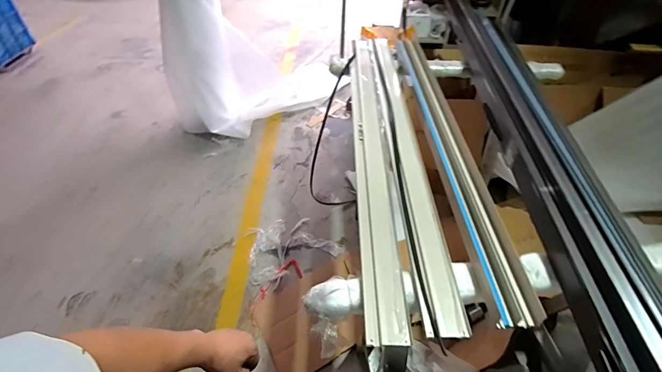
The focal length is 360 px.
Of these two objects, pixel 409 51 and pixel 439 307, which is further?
pixel 409 51

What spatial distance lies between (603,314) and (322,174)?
1.685m

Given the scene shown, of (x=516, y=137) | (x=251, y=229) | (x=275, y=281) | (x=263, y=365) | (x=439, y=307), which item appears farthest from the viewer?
(x=251, y=229)

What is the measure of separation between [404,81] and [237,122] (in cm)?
138.9

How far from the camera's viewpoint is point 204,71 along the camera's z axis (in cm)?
243.2

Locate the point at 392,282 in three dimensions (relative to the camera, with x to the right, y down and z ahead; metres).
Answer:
(0.139, 0.217, 0.815)

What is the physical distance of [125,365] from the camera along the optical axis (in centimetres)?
41.3

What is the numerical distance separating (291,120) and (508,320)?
2.250m

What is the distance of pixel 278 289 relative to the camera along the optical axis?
175.1 cm

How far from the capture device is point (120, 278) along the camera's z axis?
1.858 m

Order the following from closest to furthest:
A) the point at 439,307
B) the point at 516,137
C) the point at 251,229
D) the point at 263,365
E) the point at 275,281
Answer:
the point at 439,307, the point at 516,137, the point at 263,365, the point at 275,281, the point at 251,229

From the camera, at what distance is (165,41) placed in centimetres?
224.5

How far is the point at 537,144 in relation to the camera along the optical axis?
1.011 metres

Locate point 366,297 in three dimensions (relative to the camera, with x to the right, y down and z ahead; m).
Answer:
(0.077, 0.243, 0.787)

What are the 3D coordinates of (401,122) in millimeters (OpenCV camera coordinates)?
(244, -220, 1259)

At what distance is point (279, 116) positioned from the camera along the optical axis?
2813 millimetres

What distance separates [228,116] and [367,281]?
2.142 m

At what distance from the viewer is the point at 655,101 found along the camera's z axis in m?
1.595

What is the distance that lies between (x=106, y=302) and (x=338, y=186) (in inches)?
53.21

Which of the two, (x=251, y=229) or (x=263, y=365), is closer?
(x=263, y=365)

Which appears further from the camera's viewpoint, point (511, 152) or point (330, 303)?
point (511, 152)

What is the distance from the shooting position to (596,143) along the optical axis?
68.01 inches

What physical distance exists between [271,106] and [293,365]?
6.230ft
